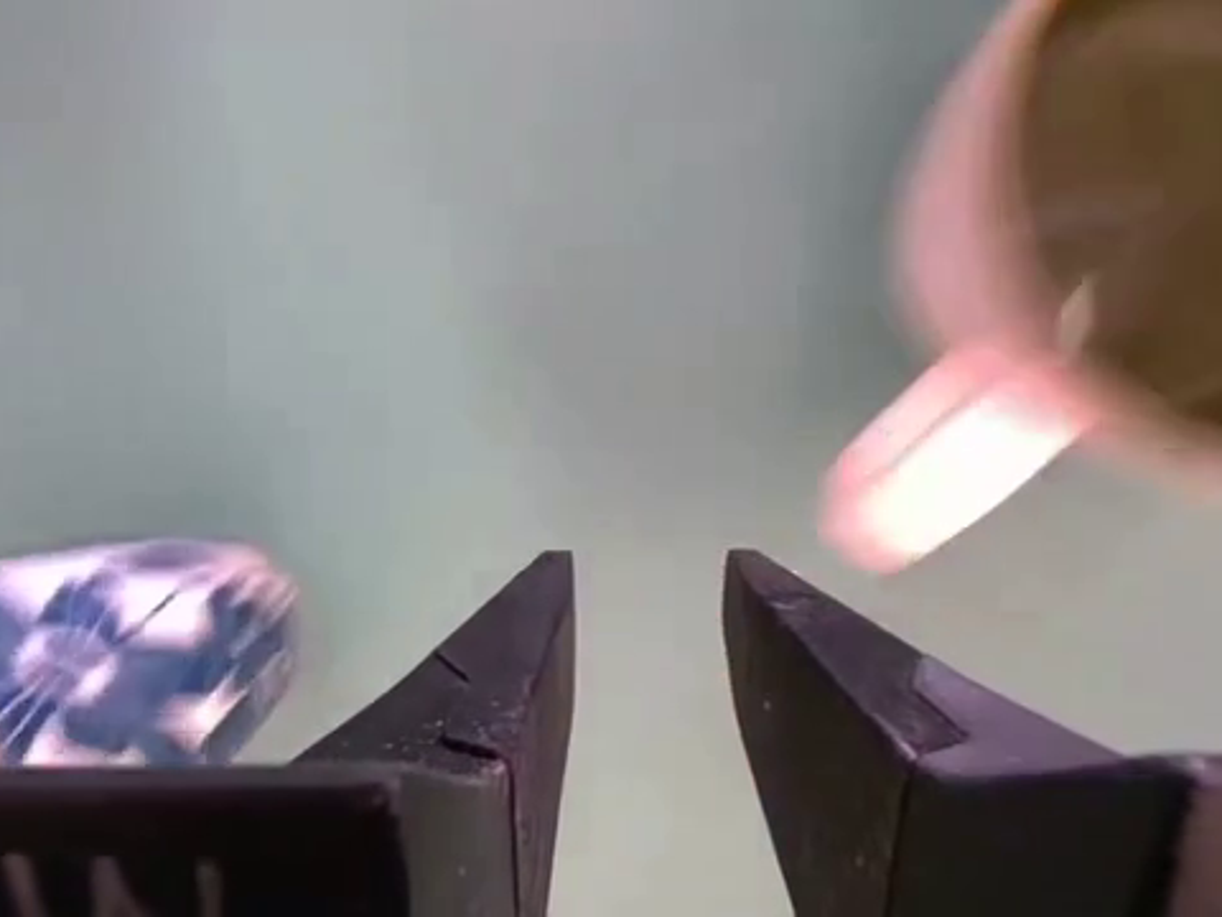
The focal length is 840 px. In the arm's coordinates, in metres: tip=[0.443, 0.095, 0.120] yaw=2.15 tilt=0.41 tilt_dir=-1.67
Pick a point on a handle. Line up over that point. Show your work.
Handle: pixel (930, 436)
Where the gripper would land: (774, 487)
Gap right in the picture ≈ 0.036 m
Gap up in the picture ≈ 0.016 m
Picture right, in the arm's axes = (cos(yaw), sin(yaw)) = (cos(2.15), sin(2.15)) = (-0.547, 0.837)
Picture up, in the arm's axes = (-sin(yaw), cos(yaw)) = (-0.837, -0.547)
Move = gap right × picture right + gap up × picture up = 0.036 × (-0.547, 0.837) + 0.016 × (-0.837, -0.547) = (-0.033, 0.021) m
Target = tip + move = (0.443, 0.095) + (-0.033, 0.021) = (0.410, 0.116) m
Distance to move = √((-0.033)² + 0.021²) = 0.039 m
Lined up already (within 0.02 m)? 0.039 ≥ 0.02, so no
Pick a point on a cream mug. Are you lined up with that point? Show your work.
Cream mug: pixel (1157, 289)
Where the gripper would land: (774, 487)
Gap right in the picture ≈ 0.084 m
Gap up in the picture ≈ 0.048 m
Picture right, in the arm's axes = (cos(yaw), sin(yaw)) = (cos(2.15), sin(2.15)) = (-0.547, 0.837)
Picture up, in the arm's axes = (-sin(yaw), cos(yaw)) = (-0.837, -0.547)
Move = gap right × picture right + gap up × picture up = 0.084 × (-0.547, 0.837) + 0.048 × (-0.837, -0.547) = (-0.086, 0.044) m
Target = tip + move = (0.443, 0.095) + (-0.086, 0.044) = (0.357, 0.139) m
Distance to move = √((-0.086)² + 0.044²) = 0.097 m
Lined up (within 0.02 m)? 0.097 ≥ 0.02, so no
